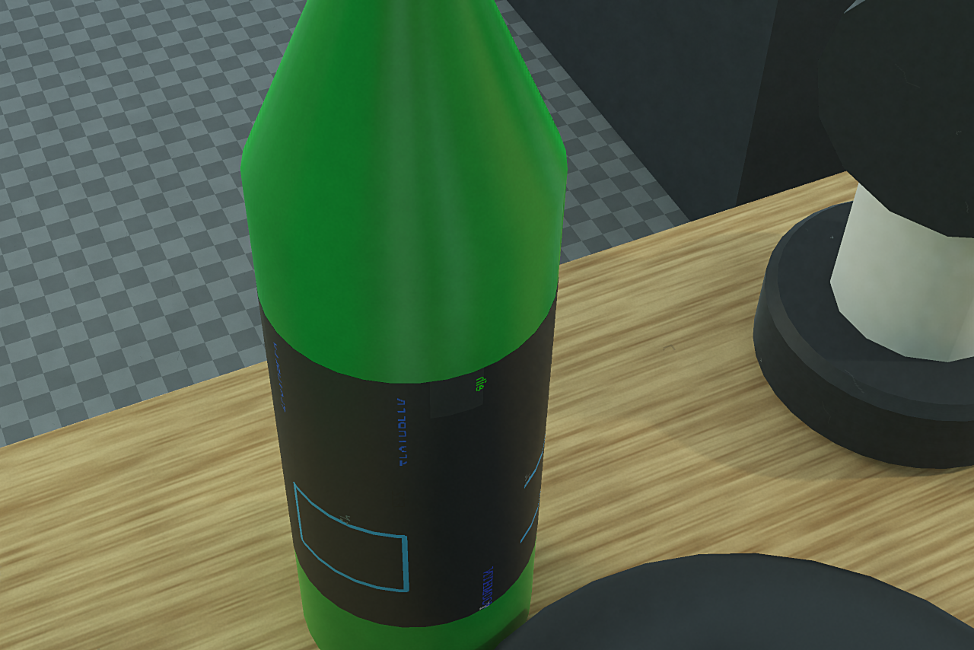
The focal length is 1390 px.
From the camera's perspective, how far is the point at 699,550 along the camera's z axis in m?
0.473

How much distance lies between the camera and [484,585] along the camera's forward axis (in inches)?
15.79

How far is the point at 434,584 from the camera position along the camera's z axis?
0.390 m

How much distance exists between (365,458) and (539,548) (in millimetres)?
140

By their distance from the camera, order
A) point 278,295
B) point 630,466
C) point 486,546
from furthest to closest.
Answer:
point 630,466
point 486,546
point 278,295

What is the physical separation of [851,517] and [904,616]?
56 mm

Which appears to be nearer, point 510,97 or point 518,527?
point 510,97

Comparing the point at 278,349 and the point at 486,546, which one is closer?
the point at 278,349

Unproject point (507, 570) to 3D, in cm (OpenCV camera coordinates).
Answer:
(0.6, 7.2, 40.6)

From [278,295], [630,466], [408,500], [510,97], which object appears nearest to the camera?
[510,97]

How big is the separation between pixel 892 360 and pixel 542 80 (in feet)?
4.060

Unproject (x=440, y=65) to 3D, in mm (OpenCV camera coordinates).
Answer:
(-9, -53, 282)

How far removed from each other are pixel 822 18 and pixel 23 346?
83.0 cm

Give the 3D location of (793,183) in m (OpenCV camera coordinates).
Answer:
(0.315, -0.146, 1.430)

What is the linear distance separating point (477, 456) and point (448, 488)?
0.041 ft

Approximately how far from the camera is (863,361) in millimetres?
486

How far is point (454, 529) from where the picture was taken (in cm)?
37.2

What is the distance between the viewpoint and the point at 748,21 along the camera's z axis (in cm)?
128.6

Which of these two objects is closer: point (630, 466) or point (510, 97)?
point (510, 97)

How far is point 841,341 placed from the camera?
0.493m

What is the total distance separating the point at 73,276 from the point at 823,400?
3.605 feet

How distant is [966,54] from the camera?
15.22 inches

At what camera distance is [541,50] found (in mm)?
1724
